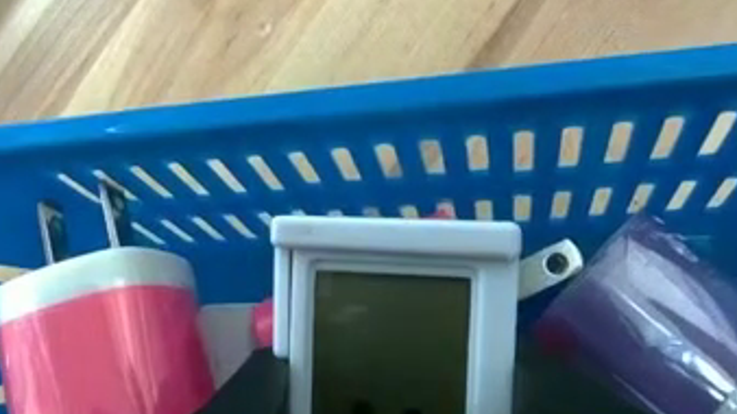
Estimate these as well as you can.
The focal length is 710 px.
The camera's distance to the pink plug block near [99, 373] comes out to 103 millimeters.
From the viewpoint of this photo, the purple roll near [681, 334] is 112 millimeters away.
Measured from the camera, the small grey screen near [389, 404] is 91 millimeters away.
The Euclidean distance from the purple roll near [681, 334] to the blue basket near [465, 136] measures 47 millimeters.
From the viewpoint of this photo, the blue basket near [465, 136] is 104 millimeters away.
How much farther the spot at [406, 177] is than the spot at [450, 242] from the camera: 24 millimeters.
